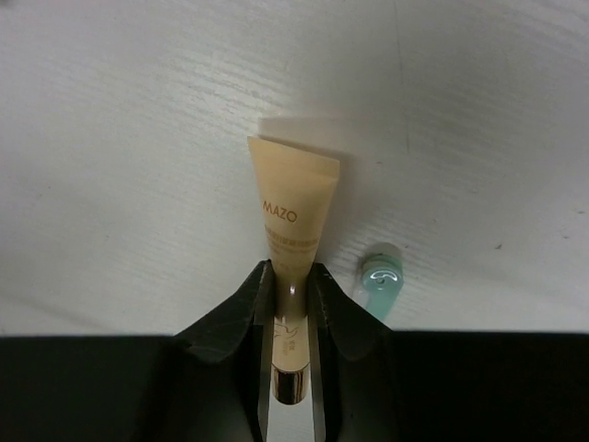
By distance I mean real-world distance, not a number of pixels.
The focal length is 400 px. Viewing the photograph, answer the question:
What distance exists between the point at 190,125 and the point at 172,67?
0.059 feet

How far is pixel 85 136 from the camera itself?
13.2cm

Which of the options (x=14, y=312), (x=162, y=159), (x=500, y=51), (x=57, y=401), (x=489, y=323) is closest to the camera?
(x=57, y=401)

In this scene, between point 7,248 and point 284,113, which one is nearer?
point 284,113

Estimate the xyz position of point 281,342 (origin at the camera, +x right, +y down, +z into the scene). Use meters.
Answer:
(-0.005, 0.047, 0.153)

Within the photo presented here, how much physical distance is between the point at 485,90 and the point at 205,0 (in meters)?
0.077

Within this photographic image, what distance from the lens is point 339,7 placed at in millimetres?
98

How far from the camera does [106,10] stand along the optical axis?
0.348 feet

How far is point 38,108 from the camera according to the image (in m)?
0.128

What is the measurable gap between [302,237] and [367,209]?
2.5cm

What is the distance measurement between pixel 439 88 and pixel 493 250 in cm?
6.2

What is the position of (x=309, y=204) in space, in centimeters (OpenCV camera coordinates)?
(0.4, -0.5, 11.7)

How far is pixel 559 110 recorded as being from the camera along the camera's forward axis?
4.12 inches

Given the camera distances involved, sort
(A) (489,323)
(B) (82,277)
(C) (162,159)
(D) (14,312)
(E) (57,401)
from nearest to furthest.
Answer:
(E) (57,401) → (C) (162,159) → (A) (489,323) → (B) (82,277) → (D) (14,312)

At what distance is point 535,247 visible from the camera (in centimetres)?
13.2

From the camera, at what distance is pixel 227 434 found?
6.3 centimetres

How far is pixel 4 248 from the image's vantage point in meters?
0.174

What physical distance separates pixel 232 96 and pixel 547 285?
12.5 cm

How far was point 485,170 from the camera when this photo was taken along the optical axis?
11.8 centimetres

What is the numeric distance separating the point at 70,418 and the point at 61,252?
0.537ft

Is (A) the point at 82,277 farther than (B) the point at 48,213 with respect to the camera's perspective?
Yes

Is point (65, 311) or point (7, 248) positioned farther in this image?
point (65, 311)

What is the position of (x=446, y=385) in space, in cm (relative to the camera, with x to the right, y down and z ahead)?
(1.2, 1.3, 3.1)
